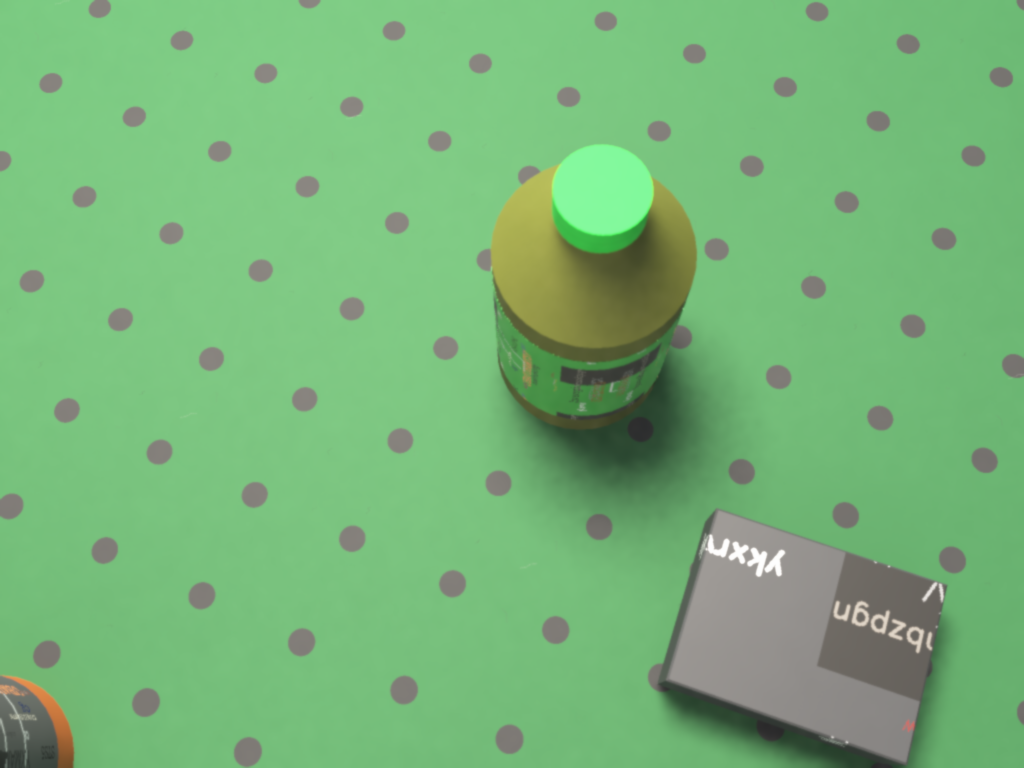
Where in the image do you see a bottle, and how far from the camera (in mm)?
(589, 287), 348 mm

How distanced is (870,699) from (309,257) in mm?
289

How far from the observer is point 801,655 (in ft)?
1.307

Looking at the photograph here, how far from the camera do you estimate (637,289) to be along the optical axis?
35.1 cm

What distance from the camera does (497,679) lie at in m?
0.425

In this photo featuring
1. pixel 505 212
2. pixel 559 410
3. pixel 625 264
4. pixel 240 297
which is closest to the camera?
pixel 625 264

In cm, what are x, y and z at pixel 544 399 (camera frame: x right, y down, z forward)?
(1.3, 0.6, 42.8)

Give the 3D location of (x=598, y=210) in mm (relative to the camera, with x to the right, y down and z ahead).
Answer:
(26, -52, 327)

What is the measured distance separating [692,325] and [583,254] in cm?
14.0

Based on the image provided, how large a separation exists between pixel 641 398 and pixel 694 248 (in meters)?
0.094

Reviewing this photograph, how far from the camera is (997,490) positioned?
17.57 inches

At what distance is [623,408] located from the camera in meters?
0.440

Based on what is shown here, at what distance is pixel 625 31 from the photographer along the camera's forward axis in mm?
515

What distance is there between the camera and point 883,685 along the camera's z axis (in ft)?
1.295

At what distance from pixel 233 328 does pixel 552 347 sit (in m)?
0.168

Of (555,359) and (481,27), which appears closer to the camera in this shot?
(555,359)

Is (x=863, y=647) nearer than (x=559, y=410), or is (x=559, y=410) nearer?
(x=863, y=647)

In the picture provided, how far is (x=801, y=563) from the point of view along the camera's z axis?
409mm
